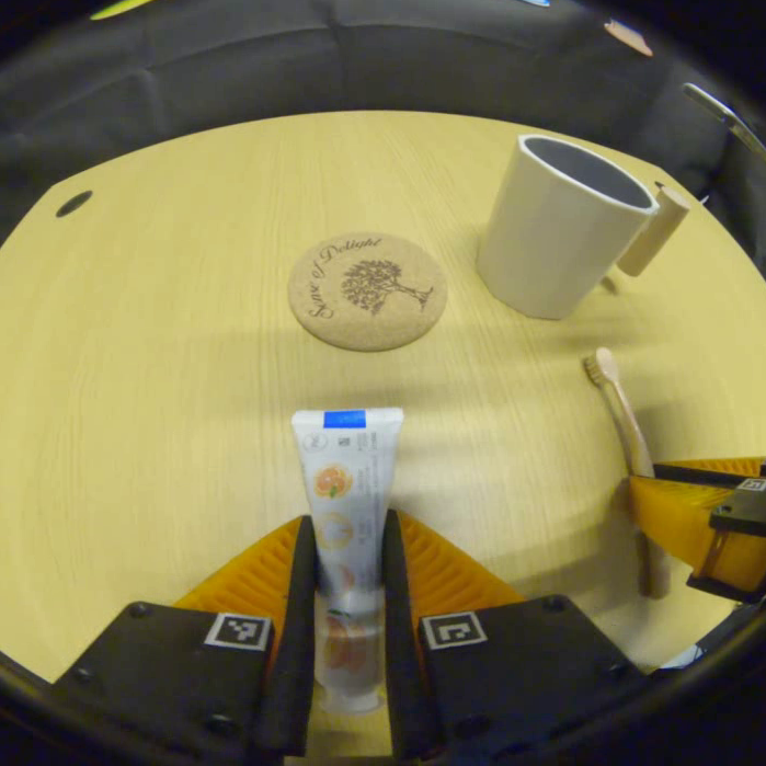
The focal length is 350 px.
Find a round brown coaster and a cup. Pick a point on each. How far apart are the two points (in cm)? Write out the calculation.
Round brown coaster: at (365, 279), depth ≈ 21.2 cm
Cup: at (580, 221), depth ≈ 12.2 cm
Offset in the image plane ≈ 9.9 cm
Depth offset = 21.2 - 12.2 = 9.0 cm
Total distance = √(offset in the image plane² + depth offset²) = √(9.9² + 9.0²) = 13.4 cm
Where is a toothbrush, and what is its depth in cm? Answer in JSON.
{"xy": [604, 373], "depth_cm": 17.6}
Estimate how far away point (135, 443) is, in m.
0.17
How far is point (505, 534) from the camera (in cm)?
15.1
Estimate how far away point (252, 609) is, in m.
0.08
